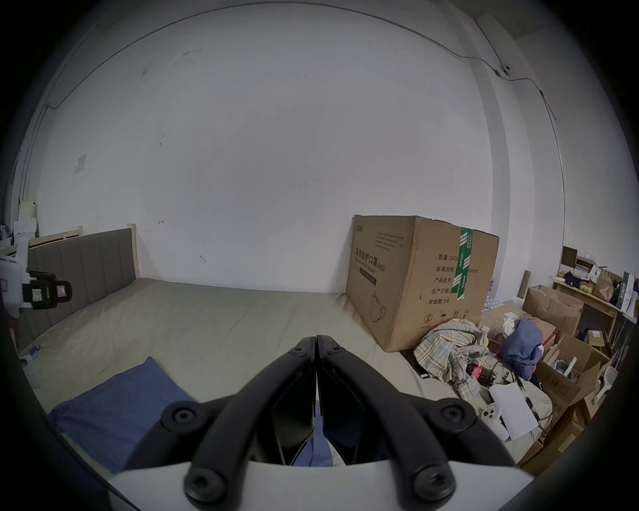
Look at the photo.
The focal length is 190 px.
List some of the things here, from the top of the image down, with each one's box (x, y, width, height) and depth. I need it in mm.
large cardboard box: [346, 216, 153, 136]; 566 mm
plaid shirt: [414, 319, 75, 81]; 479 mm

